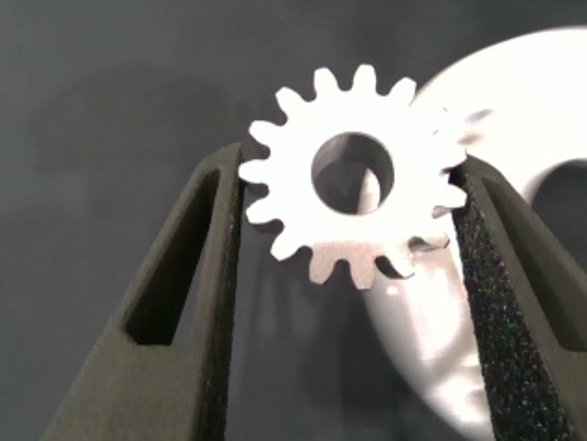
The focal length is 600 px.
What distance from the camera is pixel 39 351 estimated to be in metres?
0.192

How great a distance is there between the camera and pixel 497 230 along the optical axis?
0.096m

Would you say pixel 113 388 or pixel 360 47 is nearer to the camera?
pixel 113 388

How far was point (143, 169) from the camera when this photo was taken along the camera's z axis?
200mm

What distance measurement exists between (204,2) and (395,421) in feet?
0.504

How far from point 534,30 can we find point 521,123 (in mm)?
39

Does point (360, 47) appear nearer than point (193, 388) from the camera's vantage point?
No

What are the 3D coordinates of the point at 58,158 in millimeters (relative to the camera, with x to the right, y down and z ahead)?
(-80, -21, 202)

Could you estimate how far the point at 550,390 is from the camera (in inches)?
2.93

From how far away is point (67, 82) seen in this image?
207 mm

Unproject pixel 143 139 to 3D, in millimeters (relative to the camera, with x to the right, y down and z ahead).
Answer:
(-51, -27, 202)

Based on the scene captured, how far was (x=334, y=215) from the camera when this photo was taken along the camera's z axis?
10.5cm

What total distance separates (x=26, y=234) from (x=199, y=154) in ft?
0.204

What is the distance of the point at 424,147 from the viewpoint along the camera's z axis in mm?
108

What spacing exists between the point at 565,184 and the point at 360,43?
0.271 feet

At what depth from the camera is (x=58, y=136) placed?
0.668 feet

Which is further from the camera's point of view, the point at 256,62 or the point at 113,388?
the point at 256,62
